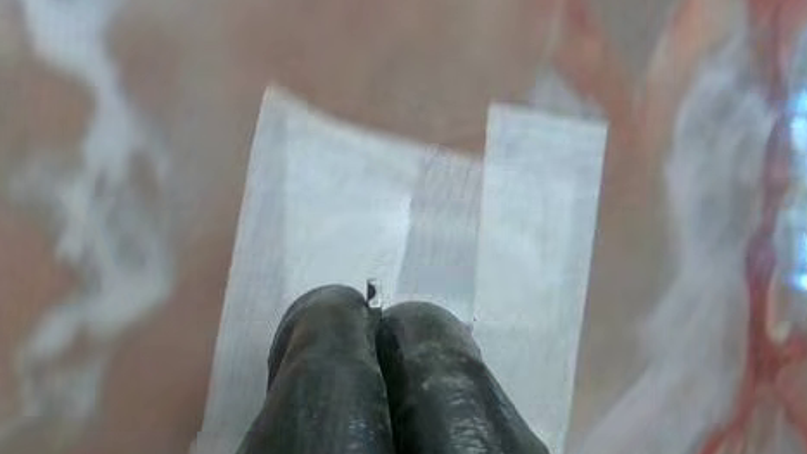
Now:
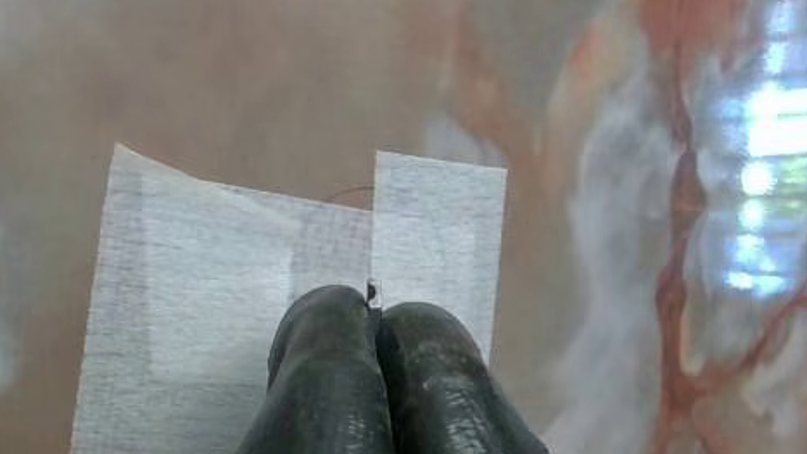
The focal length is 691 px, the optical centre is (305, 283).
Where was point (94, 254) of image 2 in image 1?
[243, 186]
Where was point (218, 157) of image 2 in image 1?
[351, 103]
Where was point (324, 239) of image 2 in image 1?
[440, 183]
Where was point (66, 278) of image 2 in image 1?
[219, 206]
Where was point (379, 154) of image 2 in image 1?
[491, 108]
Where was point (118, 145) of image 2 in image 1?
[268, 89]
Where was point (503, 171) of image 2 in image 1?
[604, 128]
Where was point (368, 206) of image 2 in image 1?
[481, 155]
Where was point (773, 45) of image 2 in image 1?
out of view
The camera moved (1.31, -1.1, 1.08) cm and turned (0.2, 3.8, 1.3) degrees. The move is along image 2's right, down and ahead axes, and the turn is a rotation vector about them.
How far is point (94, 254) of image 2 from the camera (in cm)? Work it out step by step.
In image 1: (243, 186)
Lens distortion: small
With the camera's turn undone = (243, 186) rotated by (-0.2, -3.8, -1.3) degrees = (194, 190)
Parallax in x = 194 - 94 = 100 px
Pixels from centre = 194 - 305 = -111 px
Depth = (focal length * move right - pixels from centre * move ahead) / parallax = (691 * 1.31 - (-111) * 1.08) / 100 = (905.21 - (-119.88)) / 100 = 1025.09 / 100 = 10.3 cm
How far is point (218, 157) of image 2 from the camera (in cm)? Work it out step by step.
In image 1: (351, 103)
Lens distortion: small
With the camera's turn undone = (351, 103) rotated by (-0.2, -3.8, -1.3) degrees = (301, 105)
Parallax in x = 301 - 218 = 83 px
Pixels from centre = 301 - 305 = -4 px
Depth = (focal length * move right - pixels from centre * move ahead) / parallax = (691 * 1.31 - (-4) * 1.08) / 83 = (905.21 - (-4.32)) / 83 = 909.53 / 83 = 11.0 cm
